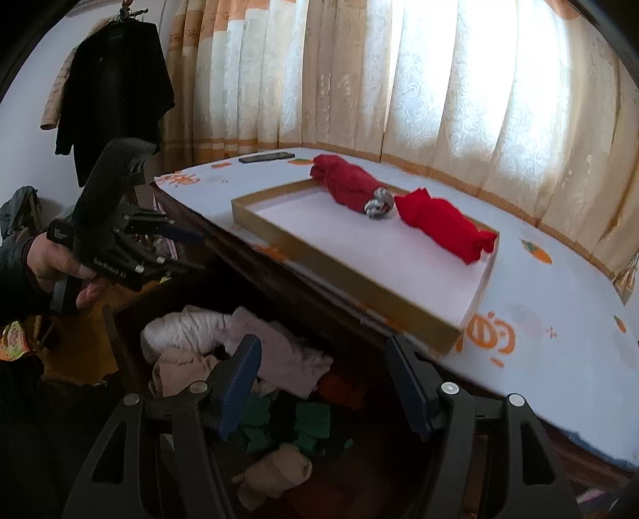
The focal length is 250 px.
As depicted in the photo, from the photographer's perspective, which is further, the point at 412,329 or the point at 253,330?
the point at 253,330

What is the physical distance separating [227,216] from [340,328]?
22.8 cm

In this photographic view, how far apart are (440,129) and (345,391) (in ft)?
2.120

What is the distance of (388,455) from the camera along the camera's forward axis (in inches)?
8.59

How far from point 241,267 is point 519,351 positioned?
12.45 inches

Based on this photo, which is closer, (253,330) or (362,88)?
(253,330)

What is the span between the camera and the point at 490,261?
0.270 m

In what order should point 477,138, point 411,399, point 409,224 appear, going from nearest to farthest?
point 411,399 → point 409,224 → point 477,138

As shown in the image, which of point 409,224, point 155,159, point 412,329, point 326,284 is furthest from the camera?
point 155,159

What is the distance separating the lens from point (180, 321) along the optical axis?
28.4cm

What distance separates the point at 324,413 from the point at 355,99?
80.1 centimetres

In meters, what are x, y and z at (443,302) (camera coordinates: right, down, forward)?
(0.115, 0.026, 0.214)

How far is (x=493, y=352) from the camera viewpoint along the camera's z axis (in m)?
0.163

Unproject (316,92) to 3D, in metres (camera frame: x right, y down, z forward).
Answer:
(-0.020, -0.624, 0.669)

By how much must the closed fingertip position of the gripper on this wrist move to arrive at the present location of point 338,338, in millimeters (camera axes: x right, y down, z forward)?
(13, 21, 89)

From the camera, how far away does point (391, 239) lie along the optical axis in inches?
11.88

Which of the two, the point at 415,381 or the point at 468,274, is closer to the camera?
the point at 415,381

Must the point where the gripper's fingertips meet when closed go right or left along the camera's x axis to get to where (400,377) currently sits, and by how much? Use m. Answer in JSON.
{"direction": "right", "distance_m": 0.031}

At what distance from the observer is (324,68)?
1.941 feet

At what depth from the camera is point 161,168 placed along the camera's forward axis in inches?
51.90

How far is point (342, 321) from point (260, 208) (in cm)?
22.4

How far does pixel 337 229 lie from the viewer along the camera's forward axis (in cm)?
31.1

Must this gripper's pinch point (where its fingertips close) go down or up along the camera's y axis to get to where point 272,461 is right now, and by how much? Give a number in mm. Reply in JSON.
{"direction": "down", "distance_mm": 144}

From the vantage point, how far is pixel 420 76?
0.453 m

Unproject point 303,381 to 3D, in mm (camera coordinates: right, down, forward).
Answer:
(-23, 127, 273)

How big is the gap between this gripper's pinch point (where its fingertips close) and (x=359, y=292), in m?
0.076

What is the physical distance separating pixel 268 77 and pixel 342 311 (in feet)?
3.133
